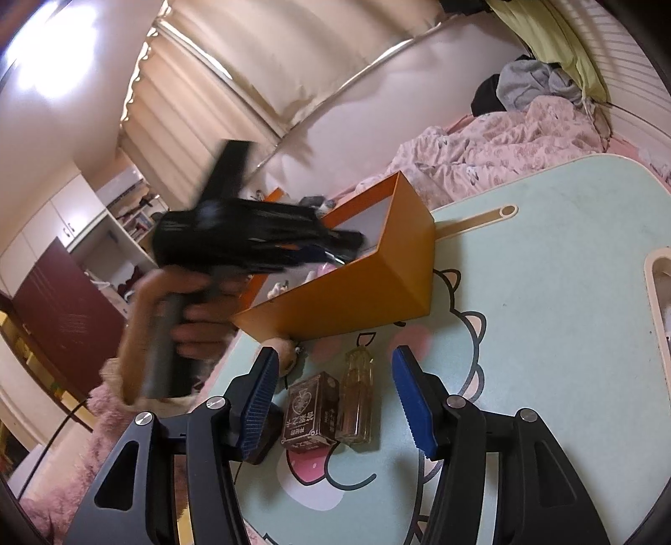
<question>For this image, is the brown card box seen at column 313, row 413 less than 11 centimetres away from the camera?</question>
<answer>No</answer>
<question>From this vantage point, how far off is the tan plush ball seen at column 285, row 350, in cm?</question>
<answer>Depth: 25 centimetres.</answer>
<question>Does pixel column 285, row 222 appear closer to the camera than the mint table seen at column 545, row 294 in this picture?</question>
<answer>No</answer>
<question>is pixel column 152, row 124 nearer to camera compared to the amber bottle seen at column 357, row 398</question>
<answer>No</answer>
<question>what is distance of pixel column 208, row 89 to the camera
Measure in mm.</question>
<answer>1225 millimetres.</answer>
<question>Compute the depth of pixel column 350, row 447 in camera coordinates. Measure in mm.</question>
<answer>Depth: 144 millimetres.</answer>
